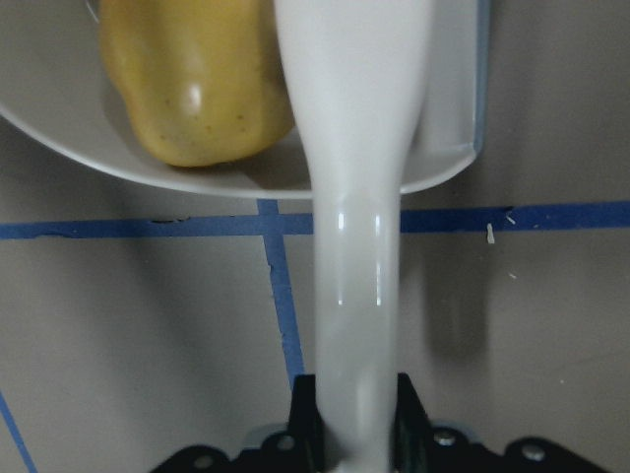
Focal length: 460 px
### Who is nearer to the camera, the spot at column 490, row 98 or the spot at column 201, row 381? Tell me briefly.
the spot at column 490, row 98

### Who is nearer to the camera, the spot at column 30, row 112 or the spot at column 445, row 347? Tell me briefly.
the spot at column 30, row 112

### Who is nearer to the camera, the spot at column 197, row 314 or the spot at column 22, row 305? Tell me briefly.
the spot at column 197, row 314

### Depth to the spot at column 347, row 298, please. Roughly is fine. Tell me briefly.
Approximately 5 inches.

